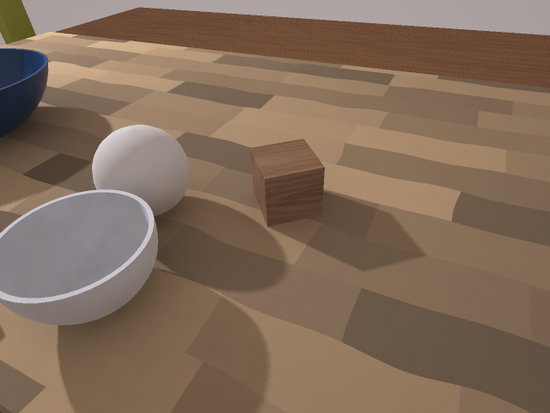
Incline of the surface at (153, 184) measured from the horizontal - 77°
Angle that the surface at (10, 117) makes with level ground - 52°
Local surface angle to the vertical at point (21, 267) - 22°
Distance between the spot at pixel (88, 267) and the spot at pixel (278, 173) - 0.137 m
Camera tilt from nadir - 51°
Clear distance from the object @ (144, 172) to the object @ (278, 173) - 0.046 m
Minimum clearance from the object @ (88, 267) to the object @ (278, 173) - 0.073 m
